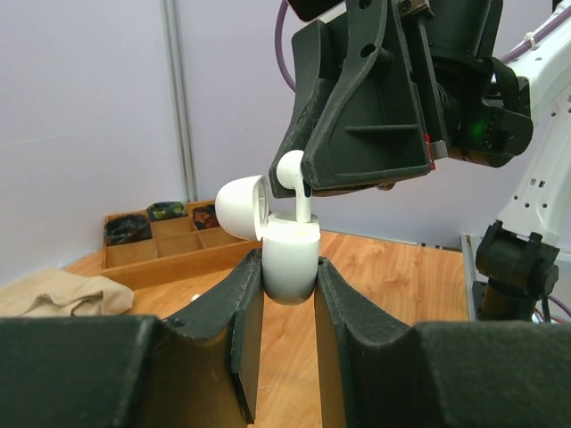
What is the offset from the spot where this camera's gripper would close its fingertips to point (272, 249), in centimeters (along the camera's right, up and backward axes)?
(-0.5, 0.8, 3.2)

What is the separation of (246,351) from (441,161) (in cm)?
76.0

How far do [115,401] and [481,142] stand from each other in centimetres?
29.9

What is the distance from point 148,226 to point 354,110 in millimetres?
606

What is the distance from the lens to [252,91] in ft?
2.795

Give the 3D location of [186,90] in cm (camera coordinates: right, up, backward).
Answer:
(-27.5, 33.5, -91.7)

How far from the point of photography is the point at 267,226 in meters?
0.124

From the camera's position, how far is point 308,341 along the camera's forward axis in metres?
0.479

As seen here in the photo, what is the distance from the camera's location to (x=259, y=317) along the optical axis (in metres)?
0.116

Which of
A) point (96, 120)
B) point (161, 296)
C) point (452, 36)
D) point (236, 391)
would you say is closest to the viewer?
point (236, 391)

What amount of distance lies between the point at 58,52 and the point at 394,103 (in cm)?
69.0

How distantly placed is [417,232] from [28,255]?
80.5cm

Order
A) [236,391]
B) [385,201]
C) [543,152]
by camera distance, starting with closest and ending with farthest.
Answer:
[236,391], [543,152], [385,201]

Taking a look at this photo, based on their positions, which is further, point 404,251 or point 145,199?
point 145,199

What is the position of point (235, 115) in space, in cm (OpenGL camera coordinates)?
(-14.4, 26.1, -89.3)

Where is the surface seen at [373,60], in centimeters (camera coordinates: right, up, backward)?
(3.8, 7.3, -16.1)

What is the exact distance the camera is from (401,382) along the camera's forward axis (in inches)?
1.53

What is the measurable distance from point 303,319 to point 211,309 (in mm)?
458

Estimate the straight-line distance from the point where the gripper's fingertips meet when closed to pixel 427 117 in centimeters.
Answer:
11.1

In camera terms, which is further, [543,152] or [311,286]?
[543,152]

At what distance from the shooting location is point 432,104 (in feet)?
0.608

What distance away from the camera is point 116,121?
2.496 feet

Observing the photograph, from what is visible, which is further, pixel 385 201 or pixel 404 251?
pixel 385 201

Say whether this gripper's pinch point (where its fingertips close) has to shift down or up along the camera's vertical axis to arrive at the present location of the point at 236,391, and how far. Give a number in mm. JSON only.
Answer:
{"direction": "down", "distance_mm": 20}

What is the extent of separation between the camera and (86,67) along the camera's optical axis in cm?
67.6

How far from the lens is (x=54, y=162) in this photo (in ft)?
2.121

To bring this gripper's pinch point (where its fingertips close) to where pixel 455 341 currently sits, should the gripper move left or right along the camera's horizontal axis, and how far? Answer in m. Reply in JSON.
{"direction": "right", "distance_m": 0.016}
